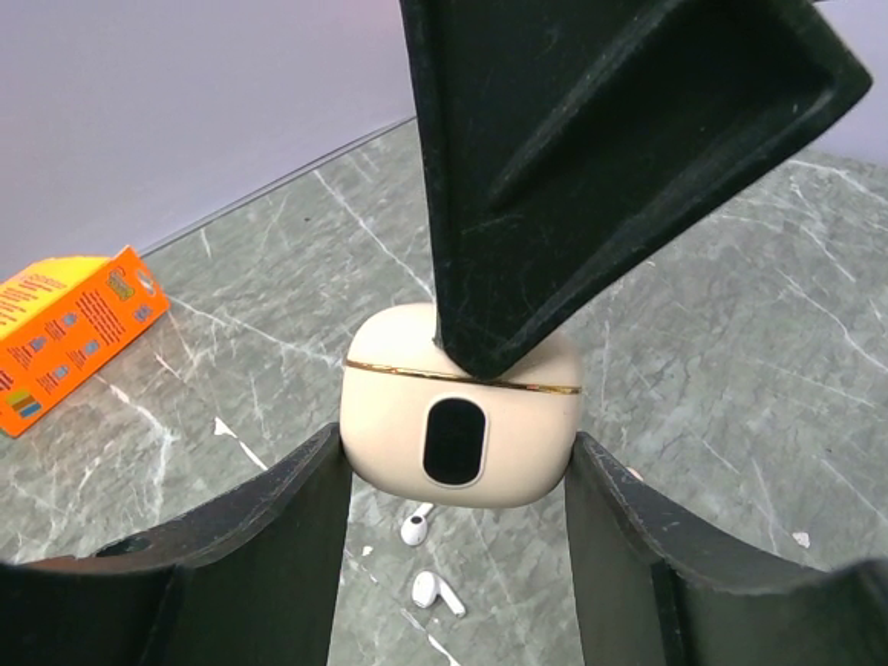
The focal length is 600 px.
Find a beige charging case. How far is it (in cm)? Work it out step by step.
Position in the image: (461, 421)
Edge pixels: (343, 383), (572, 437)
Size in the image = sqrt((572 - 343)**2 + (437 - 383)**2) = 235 px
True size ~ 5.0 cm
Depth = focal length * true size / size in the image = 600 * 5.0 / 235 = 12.8 cm
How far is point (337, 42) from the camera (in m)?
0.697
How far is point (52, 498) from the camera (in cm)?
40.7
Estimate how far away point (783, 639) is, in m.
0.047
